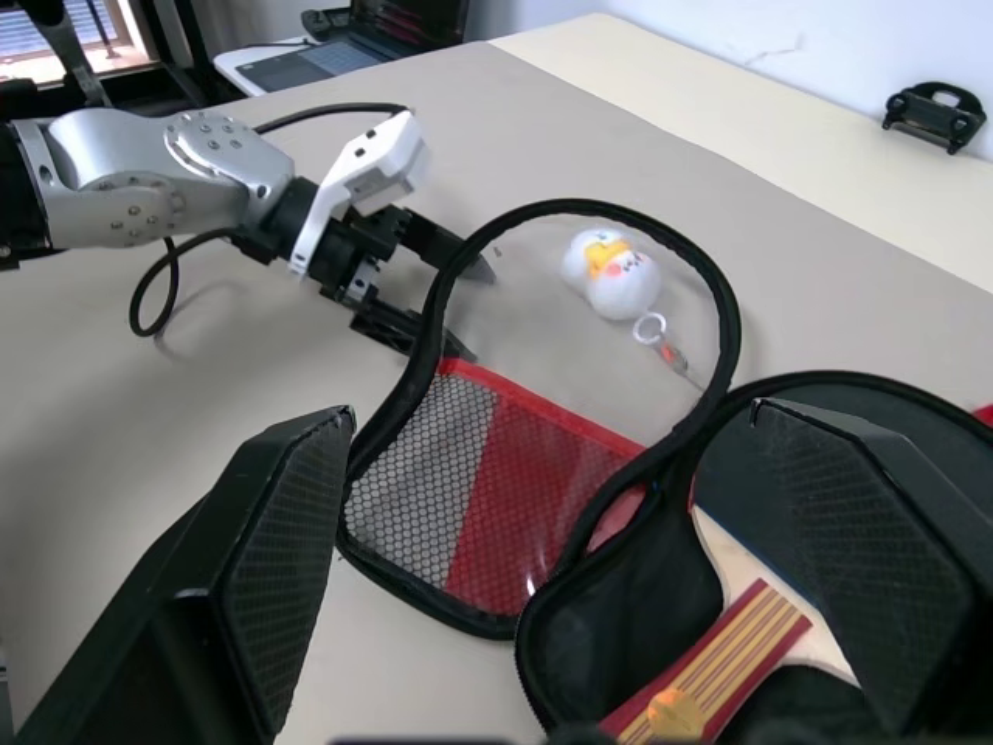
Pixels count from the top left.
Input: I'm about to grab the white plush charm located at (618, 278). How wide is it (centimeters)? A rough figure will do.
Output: 4 centimeters
